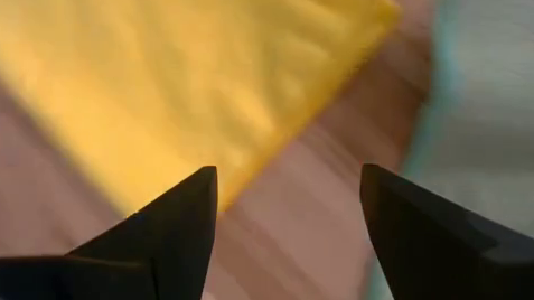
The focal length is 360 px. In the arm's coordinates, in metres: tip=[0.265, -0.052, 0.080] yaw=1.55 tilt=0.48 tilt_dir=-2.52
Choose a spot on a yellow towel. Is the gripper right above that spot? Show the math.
Yellow towel: at (174, 34)
Going straight down, the gripper lands at: (327, 156)
Offset right in the image ≈ -0.090 m
Offset up in the image ≈ 0.071 m
Image right, in the arm's axes = (cos(yaw), sin(yaw)) = (cos(1.55), sin(1.55)) = (0.021, 1.000)
Image up, in the arm's axes = (-sin(yaw), cos(yaw)) = (-1.000, 0.021)
Move = offset right * image right + offset up * image up = -0.090 * (0.021, 1.000) + 0.071 * (-1.000, 0.021) = (-0.073, -0.089) m
Goal = tip + move = (0.265, -0.052) + (-0.073, -0.089) = (0.192, -0.141) m
Length of the move = sqrt((-0.073)^2 + (-0.089)^2) = 0.115 m
Lined up (within 0.02 m)? 0.115 >= 0.02, so no
